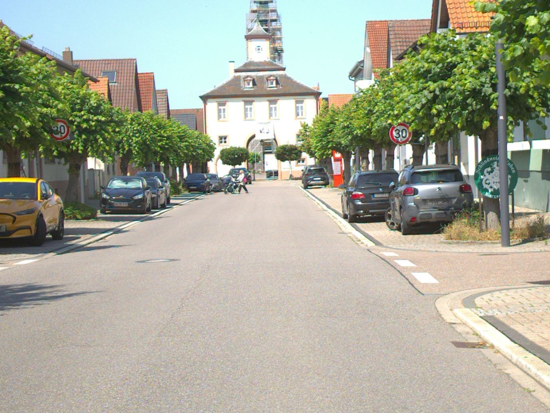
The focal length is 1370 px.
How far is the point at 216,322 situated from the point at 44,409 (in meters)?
5.13

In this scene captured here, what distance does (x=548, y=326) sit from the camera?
43.9 ft

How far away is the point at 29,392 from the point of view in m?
9.78

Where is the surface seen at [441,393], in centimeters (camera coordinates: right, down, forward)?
(116, 128, 950)

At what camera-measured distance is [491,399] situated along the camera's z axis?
9405 millimetres

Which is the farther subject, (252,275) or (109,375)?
(252,275)

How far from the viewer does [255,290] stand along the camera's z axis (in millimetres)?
17313

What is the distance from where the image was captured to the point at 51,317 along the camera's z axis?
49.0ft

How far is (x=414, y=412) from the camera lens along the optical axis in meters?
8.82

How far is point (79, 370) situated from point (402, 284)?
326 inches

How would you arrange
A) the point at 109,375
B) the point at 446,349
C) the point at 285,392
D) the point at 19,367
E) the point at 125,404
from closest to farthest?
the point at 125,404 → the point at 285,392 → the point at 109,375 → the point at 19,367 → the point at 446,349

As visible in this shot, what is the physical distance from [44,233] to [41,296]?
14576mm

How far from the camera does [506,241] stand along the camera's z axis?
2750 cm

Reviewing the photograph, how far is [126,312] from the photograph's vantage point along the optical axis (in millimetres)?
15124

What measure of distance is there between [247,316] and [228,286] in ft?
11.3

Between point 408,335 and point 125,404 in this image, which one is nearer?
point 125,404

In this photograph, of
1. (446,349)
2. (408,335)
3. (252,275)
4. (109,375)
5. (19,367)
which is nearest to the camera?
(109,375)

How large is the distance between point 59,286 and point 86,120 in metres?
27.4

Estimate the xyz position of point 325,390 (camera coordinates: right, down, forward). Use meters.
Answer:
(0.36, 1.29, 9.68)

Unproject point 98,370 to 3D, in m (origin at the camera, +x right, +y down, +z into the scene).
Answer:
(-1.36, 1.26, 10.68)

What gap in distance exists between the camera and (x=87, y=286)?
18551 mm

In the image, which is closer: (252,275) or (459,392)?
(459,392)

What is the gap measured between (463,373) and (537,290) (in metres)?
6.83
